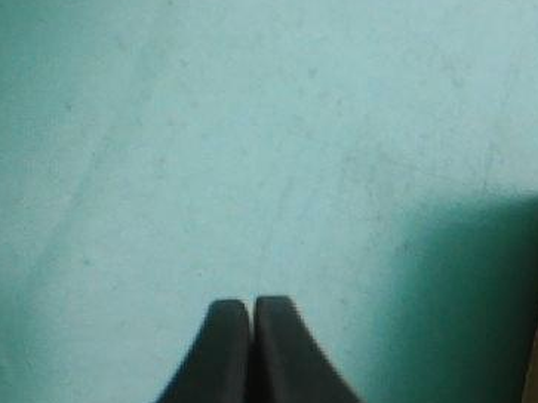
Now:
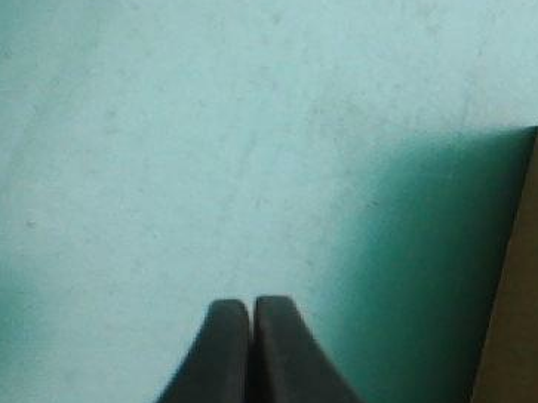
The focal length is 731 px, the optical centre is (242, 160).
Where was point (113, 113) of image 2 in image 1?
[162, 159]
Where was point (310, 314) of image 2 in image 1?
[343, 349]
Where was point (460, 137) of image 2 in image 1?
[486, 184]
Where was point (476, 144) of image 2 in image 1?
[501, 191]
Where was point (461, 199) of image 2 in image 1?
[488, 243]
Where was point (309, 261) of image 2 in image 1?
[342, 301]
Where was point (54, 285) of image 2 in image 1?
[107, 319]
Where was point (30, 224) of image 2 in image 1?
[86, 261]
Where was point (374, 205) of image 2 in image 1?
[404, 248]
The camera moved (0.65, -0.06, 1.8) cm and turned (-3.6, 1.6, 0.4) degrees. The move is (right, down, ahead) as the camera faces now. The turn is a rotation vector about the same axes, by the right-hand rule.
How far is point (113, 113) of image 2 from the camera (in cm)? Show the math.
Same point in image 1: (162, 159)
Lens distortion: small
Without the rotation = (162, 159) rotated by (3.6, -1.6, -0.4) degrees = (141, 114)
Shift in x = 141 - 113 = 28 px
Pixels from centre = 141 - 242 = -101 px
Depth = (focal length * move right - pixels from centre * move ahead) / shift = (731 * 0.65 - (-101) * 1.8) / 28 = (475.15 - (-181.8)) / 28 = 656.95 / 28 = 23.5 cm
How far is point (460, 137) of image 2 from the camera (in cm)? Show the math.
Same point in image 1: (486, 184)
Lens distortion: small
Without the rotation = (486, 184) rotated by (3.6, -1.6, -0.4) degrees = (464, 136)
Shift in x = 464 - 460 = 4 px, too small to triangulate
Estimated depth ≈ 31.0 cm
